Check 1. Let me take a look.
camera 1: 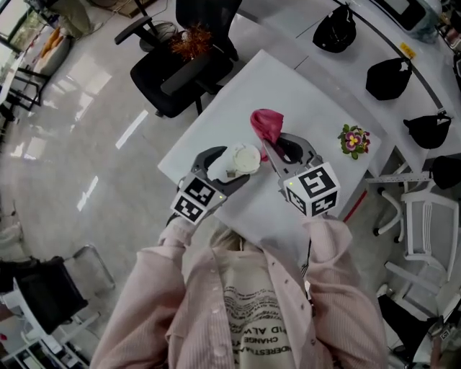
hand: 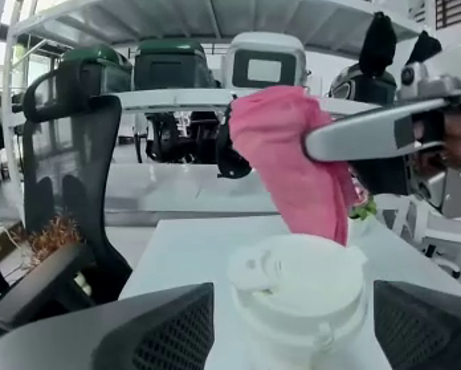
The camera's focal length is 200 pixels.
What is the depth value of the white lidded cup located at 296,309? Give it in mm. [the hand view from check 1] 80
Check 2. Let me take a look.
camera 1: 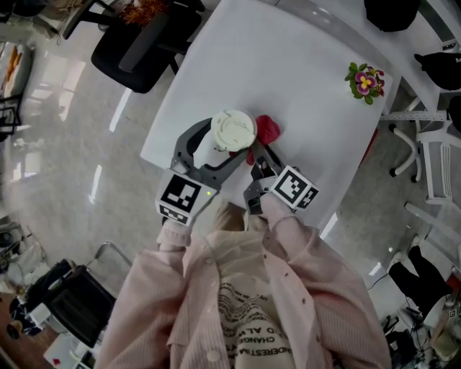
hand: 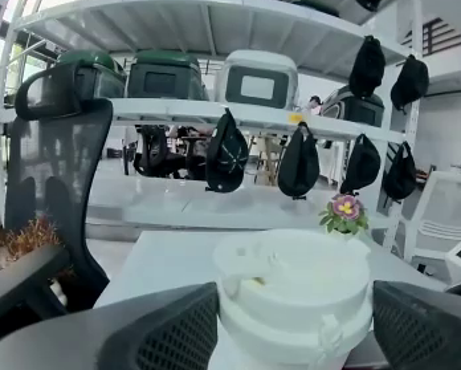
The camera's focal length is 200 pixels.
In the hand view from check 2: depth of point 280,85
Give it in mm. 710
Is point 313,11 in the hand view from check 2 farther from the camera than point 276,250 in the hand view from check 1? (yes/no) yes
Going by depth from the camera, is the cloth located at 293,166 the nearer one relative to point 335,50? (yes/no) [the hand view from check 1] yes
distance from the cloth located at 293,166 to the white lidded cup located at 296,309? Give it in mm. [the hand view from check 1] 99
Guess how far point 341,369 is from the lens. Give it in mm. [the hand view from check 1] 167
